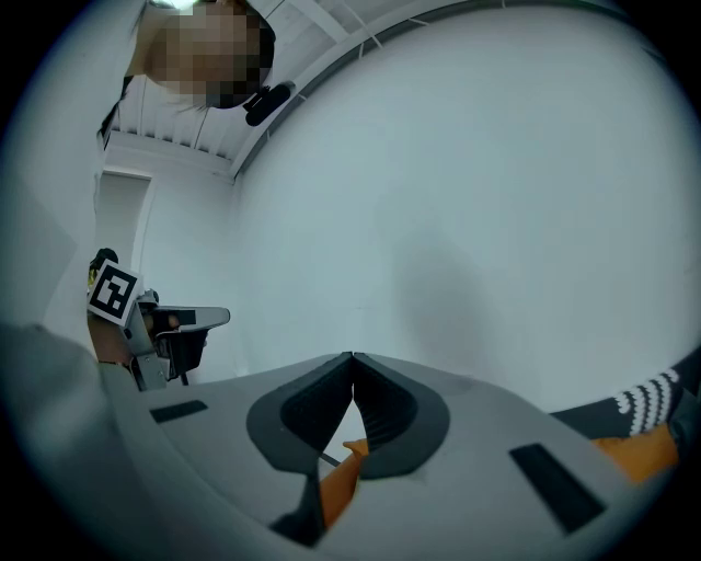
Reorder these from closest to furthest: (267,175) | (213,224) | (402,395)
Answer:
(402,395) < (267,175) < (213,224)

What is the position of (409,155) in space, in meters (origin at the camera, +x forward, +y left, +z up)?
(0.501, -0.205, 0.440)

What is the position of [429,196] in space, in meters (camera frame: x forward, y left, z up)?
(0.463, -0.244, 0.252)

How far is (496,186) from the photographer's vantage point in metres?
0.342

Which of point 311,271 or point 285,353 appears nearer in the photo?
point 311,271

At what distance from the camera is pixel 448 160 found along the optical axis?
42.2 centimetres

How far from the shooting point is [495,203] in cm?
34.8

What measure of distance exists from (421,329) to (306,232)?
0.681 m

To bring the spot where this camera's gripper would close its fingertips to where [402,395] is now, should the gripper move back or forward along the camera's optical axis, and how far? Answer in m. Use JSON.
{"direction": "back", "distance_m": 0.042}

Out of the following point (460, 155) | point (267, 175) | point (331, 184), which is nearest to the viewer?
point (460, 155)

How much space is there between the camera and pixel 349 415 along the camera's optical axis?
23.57 inches

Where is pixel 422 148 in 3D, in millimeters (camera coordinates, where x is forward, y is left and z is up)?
(472, -247, 454)

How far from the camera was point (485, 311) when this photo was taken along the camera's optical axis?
0.362 metres

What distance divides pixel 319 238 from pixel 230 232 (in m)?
1.522

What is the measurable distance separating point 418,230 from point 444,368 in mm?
424

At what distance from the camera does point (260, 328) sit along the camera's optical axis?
1.103 m

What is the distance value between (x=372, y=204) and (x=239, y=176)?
7.068 feet

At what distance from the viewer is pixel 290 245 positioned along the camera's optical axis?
0.888m

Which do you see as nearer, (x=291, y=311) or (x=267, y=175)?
(x=291, y=311)

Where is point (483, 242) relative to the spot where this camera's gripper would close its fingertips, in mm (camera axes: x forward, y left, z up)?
(265, -360, 144)

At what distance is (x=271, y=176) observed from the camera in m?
1.153

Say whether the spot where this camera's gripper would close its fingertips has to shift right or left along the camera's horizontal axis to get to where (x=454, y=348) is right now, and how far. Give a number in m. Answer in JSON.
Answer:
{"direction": "right", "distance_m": 0.294}

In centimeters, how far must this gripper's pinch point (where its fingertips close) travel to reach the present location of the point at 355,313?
51.1

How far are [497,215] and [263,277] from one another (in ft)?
4.173

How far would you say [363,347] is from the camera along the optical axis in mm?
582

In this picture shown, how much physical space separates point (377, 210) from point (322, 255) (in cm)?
31.1

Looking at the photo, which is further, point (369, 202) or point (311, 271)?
point (311, 271)
